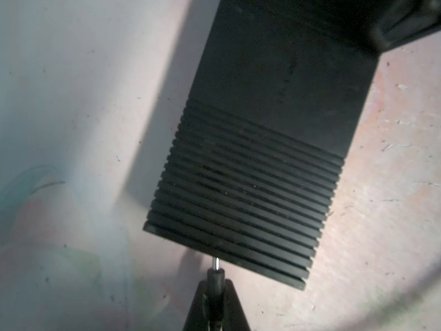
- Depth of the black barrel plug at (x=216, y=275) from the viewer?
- 7.7 cm.
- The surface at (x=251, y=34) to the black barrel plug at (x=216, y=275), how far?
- 10.3 cm.
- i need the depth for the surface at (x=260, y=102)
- 8.8 cm.
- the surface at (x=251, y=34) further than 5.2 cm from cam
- Yes.
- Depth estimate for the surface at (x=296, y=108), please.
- 8.6 cm.
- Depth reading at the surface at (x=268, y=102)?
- 8.8 cm.
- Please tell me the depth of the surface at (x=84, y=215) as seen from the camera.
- 9.3 cm.
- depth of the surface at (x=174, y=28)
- 10.1 cm.
